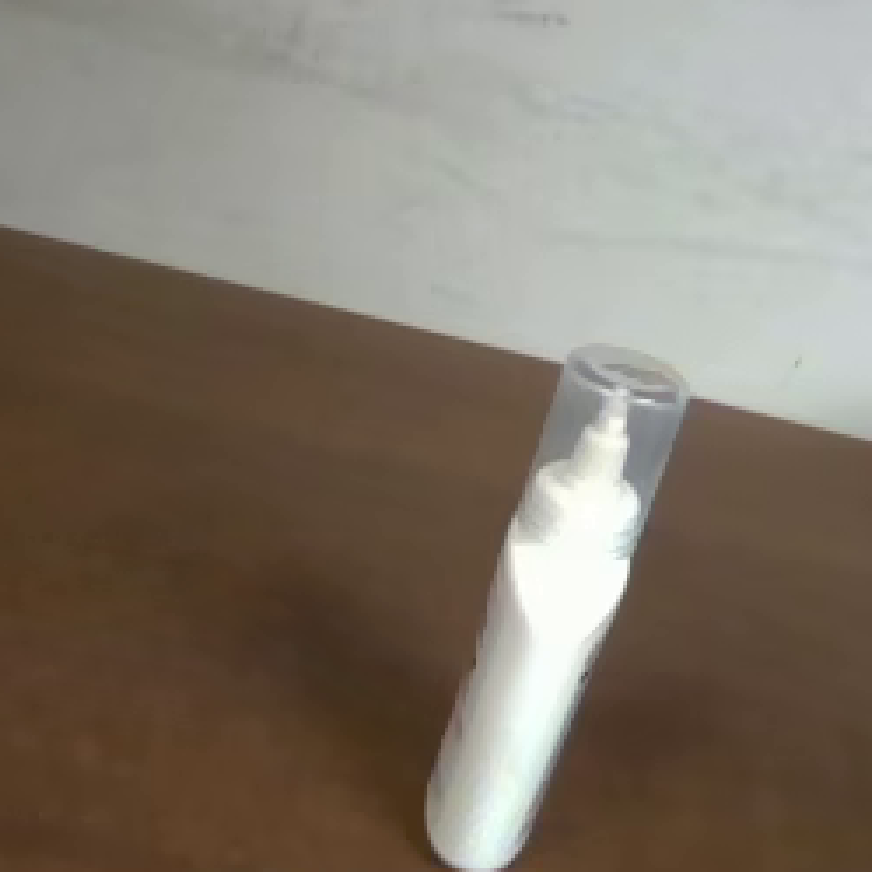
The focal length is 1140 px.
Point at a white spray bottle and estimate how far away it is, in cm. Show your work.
Pixel: (621, 397)
Opposite edges: (491, 592), (604, 630)
Size in the image = √((604 - 491)² + (630 - 592)²) = 119 px
Real size ≈ 2.8 cm
Distance = focal length · real size / size in the image = 1140 · 2.8 / 119 = 26.8 cm
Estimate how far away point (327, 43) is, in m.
0.571
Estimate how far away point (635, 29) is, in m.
0.549
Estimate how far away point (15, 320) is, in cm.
54.0
